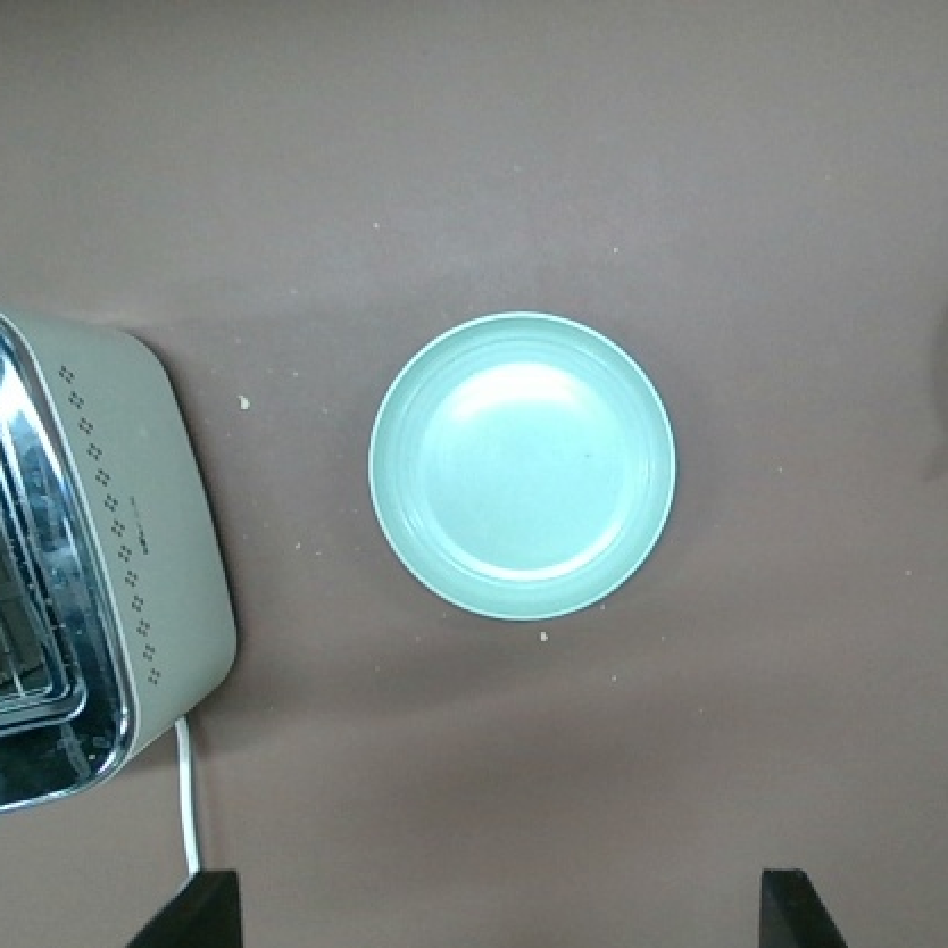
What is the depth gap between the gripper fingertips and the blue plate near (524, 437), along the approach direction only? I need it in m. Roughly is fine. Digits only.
0.43
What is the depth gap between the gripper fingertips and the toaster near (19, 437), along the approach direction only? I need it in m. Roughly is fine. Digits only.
0.25
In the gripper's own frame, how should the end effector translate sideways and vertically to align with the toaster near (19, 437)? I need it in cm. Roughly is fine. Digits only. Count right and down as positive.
[-24, -10]
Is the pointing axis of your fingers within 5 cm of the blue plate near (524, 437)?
no
